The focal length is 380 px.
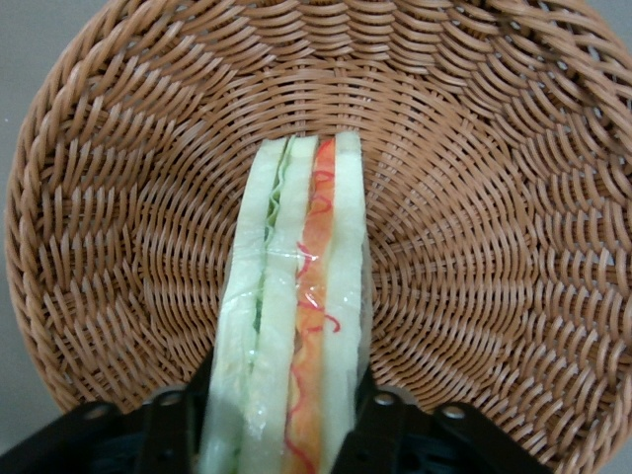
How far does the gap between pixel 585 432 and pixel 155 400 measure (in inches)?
7.22

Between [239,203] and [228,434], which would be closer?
[228,434]

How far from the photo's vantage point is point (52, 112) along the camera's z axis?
0.505 feet

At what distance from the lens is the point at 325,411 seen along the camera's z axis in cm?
11.9

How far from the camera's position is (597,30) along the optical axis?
132 millimetres

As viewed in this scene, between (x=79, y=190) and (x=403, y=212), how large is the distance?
0.158 m

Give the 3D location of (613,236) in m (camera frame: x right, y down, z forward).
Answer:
(0.124, -0.002, 0.160)

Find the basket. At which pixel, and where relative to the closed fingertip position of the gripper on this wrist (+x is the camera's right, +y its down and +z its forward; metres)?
(513, 197), offset (0.109, -0.074, 0.025)

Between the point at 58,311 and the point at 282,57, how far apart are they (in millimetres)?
167

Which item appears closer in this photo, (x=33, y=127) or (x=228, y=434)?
(x=228, y=434)

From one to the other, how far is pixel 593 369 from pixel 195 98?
0.743ft

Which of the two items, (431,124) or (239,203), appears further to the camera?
(239,203)

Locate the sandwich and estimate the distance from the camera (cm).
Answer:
(297, 316), 13.0 cm

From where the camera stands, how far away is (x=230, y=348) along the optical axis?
0.415 ft

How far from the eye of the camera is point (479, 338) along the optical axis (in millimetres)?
209

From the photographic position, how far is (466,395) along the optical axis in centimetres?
21.7

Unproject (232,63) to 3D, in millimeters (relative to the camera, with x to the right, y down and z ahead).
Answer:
(-40, -83, 178)

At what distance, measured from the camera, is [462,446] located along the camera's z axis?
0.094 m

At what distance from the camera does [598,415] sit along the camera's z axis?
17.1 centimetres
